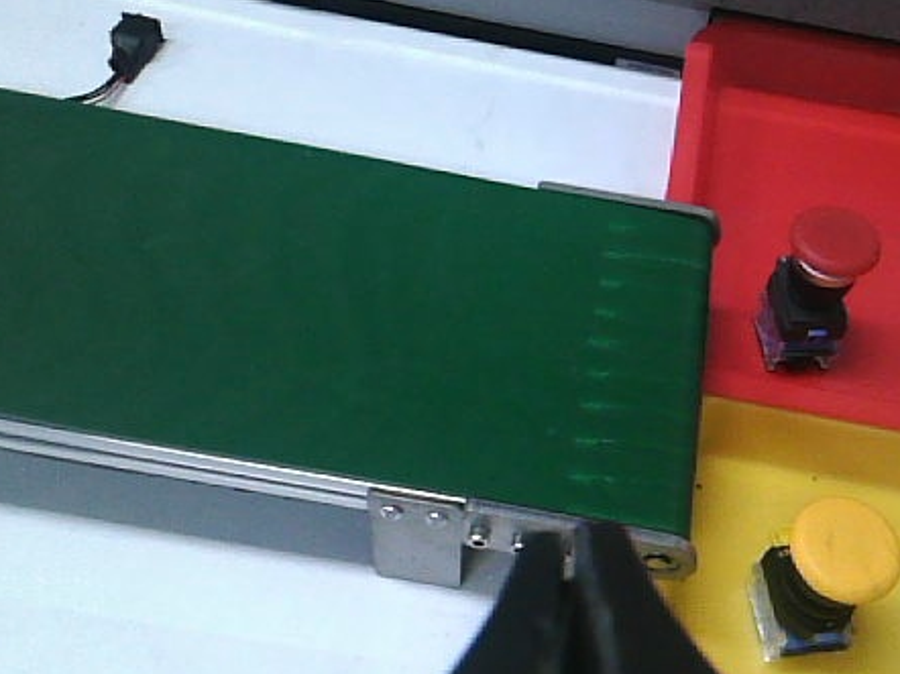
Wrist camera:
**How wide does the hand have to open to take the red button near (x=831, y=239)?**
Around 3.6 cm.

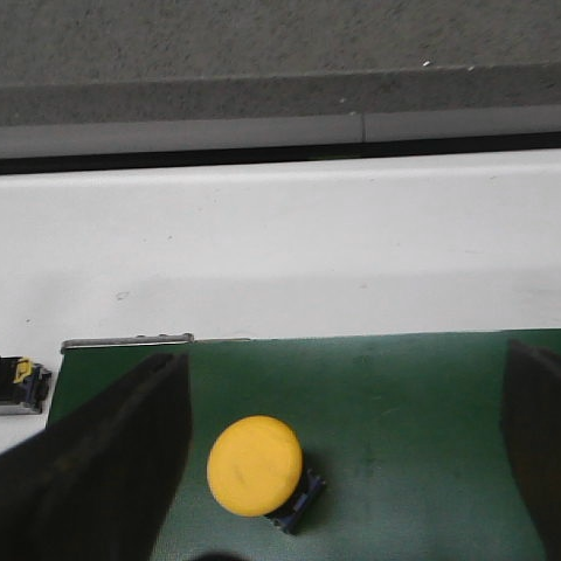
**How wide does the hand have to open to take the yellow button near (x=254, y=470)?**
Around 3.9 cm.

